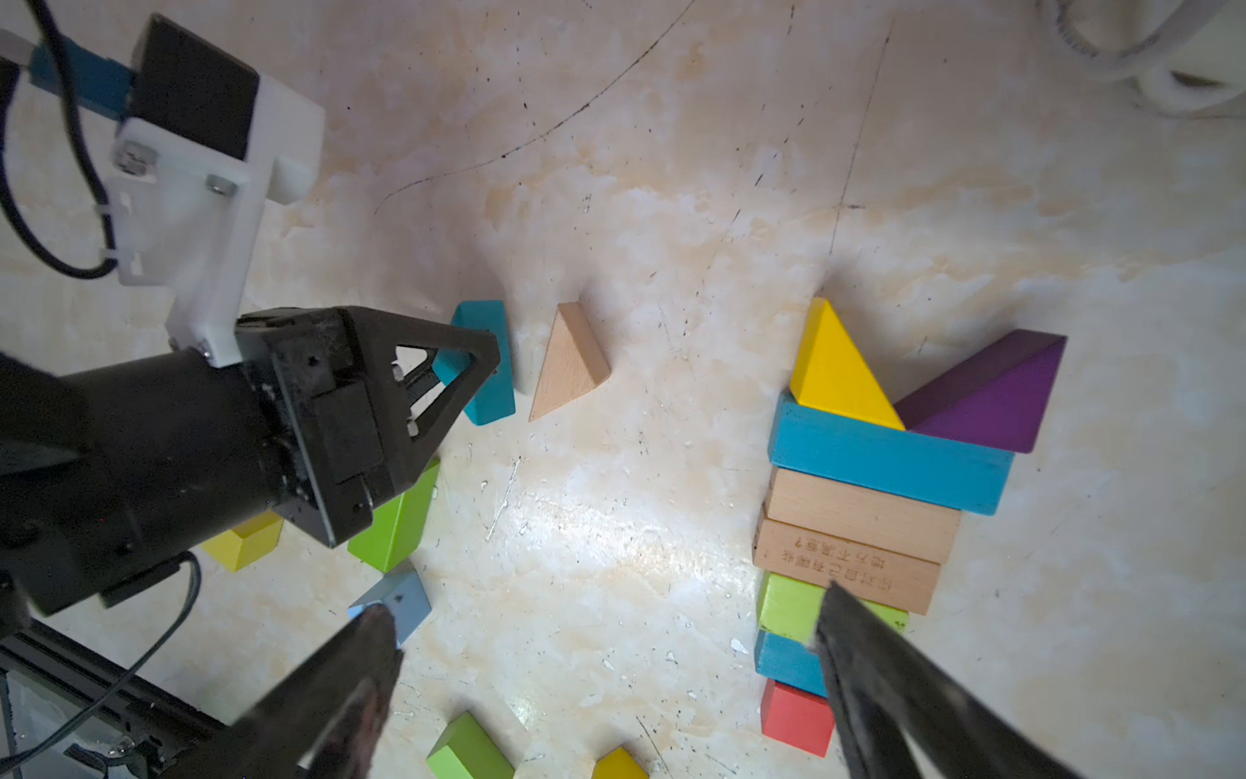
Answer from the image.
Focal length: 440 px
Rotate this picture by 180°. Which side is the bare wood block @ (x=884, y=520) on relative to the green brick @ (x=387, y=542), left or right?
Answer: left
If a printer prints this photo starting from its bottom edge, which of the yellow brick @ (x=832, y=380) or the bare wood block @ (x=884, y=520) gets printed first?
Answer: the bare wood block
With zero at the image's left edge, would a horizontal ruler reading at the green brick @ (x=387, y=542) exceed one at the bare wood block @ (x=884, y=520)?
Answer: no
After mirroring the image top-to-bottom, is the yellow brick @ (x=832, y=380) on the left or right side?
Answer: right
